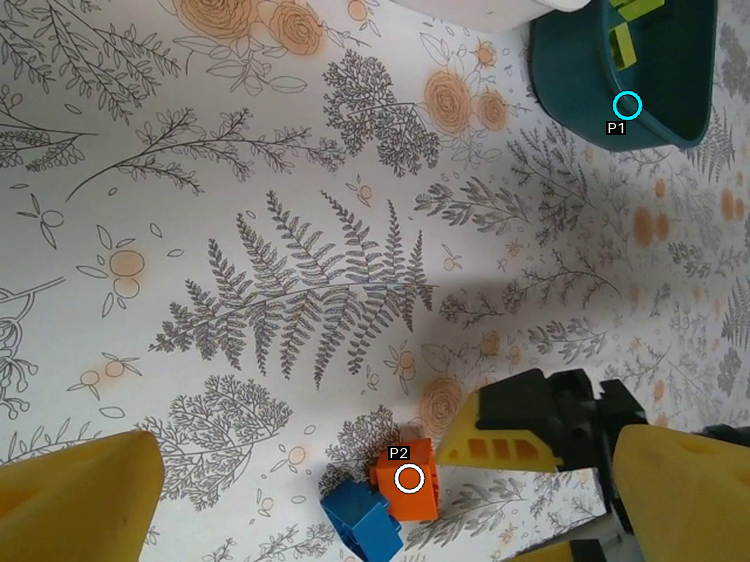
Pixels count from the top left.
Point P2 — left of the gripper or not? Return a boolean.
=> false
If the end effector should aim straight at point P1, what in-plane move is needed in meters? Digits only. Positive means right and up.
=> 0.160, 0.046
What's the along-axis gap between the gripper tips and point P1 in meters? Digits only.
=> 0.247
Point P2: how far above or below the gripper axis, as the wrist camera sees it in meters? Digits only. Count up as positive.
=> -0.126
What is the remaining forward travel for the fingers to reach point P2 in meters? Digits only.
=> 0.101
